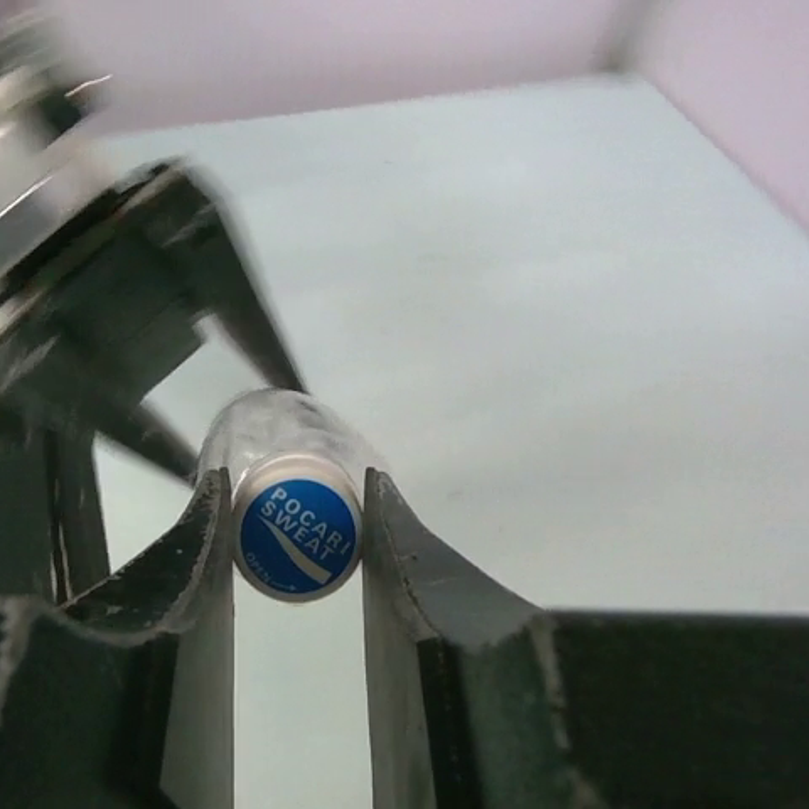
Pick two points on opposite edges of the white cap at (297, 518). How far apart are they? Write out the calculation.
Actual size ≈ 3.0 cm
Edge pixels: (297, 454), (297, 602)
Size in the image = 602 − 454 = 148 px
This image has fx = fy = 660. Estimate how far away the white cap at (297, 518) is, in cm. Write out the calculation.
Depth = focal length × actual size ÷ size in the image = 660 × 3.0 ÷ 148 = 13.4 cm
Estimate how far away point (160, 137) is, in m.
0.672
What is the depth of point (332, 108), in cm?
71.8
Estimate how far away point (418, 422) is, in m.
0.491
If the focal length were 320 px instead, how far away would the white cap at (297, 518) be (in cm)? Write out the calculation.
Depth = focal length × actual size ÷ size in the image = 320 × 3.0 ÷ 148 = 6.5 cm
